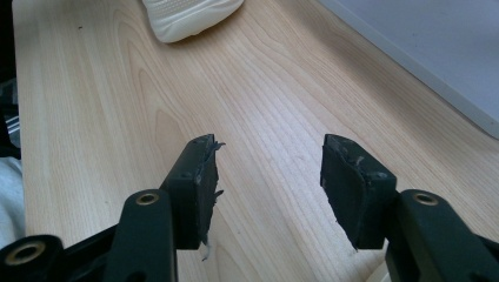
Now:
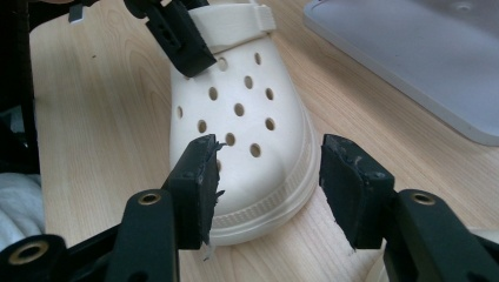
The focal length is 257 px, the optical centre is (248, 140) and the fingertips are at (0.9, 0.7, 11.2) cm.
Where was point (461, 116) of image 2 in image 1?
[484, 109]
